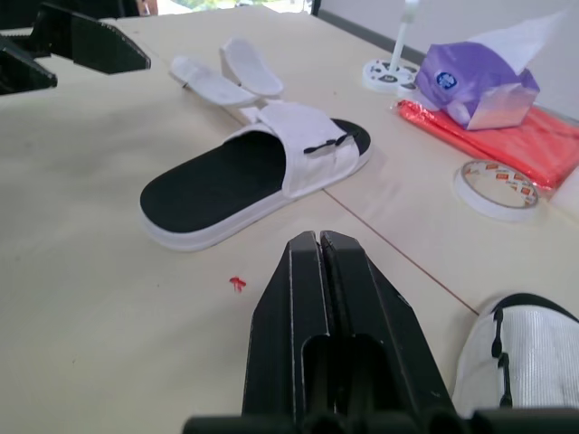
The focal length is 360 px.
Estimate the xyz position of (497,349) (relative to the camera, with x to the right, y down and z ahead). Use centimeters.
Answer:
(12.7, 7.8, 21.2)

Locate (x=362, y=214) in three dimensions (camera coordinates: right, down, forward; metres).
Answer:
(0.070, -0.007, 0.342)

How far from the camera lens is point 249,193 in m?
0.302

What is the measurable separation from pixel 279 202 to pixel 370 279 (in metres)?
0.250

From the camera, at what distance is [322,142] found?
12.46 inches

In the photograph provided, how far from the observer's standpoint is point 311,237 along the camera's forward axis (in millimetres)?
90

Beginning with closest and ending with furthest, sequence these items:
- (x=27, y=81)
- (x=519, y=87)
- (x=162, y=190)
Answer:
(x=27, y=81) → (x=162, y=190) → (x=519, y=87)

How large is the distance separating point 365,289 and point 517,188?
1.356 ft

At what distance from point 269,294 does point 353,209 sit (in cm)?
28.2

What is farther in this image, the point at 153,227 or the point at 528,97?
the point at 528,97

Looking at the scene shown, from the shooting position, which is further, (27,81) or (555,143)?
(555,143)

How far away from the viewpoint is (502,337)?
0.710ft

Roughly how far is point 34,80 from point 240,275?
0.599 feet

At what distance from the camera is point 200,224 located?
0.275m

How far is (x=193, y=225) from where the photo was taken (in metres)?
0.274

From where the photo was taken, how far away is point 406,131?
48.2cm

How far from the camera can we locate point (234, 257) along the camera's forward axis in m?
0.287

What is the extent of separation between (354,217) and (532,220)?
20.4 centimetres

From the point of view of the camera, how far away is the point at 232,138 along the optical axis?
346 millimetres

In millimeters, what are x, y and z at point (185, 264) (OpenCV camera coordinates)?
(-84, 34, 279)

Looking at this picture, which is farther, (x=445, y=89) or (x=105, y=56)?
(x=445, y=89)

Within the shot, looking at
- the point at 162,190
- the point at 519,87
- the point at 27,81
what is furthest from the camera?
the point at 519,87

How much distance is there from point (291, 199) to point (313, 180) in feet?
0.093
